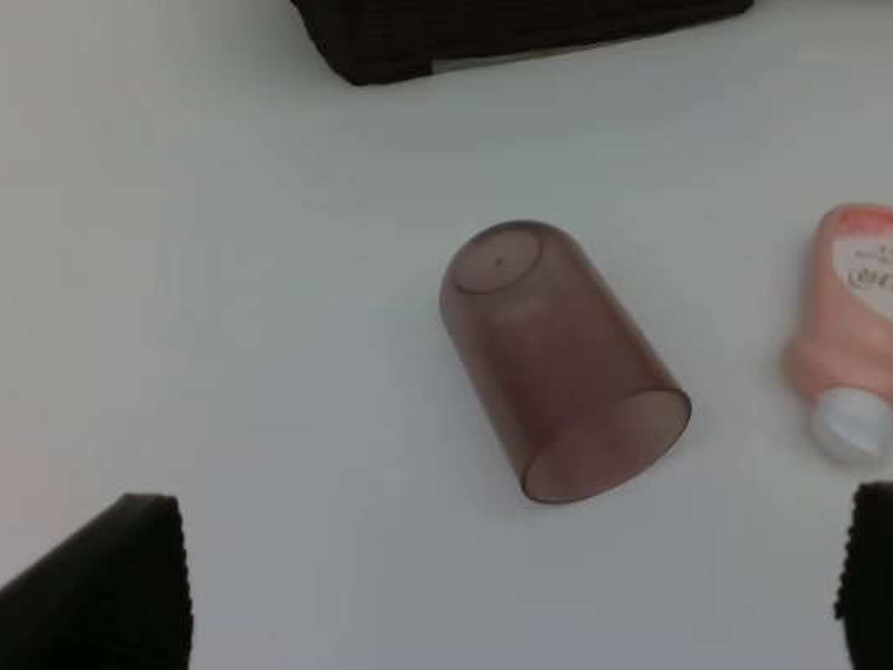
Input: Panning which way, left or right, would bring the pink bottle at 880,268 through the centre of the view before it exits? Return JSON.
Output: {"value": "right"}
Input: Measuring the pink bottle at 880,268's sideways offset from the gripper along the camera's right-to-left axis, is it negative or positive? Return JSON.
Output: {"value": "negative"}
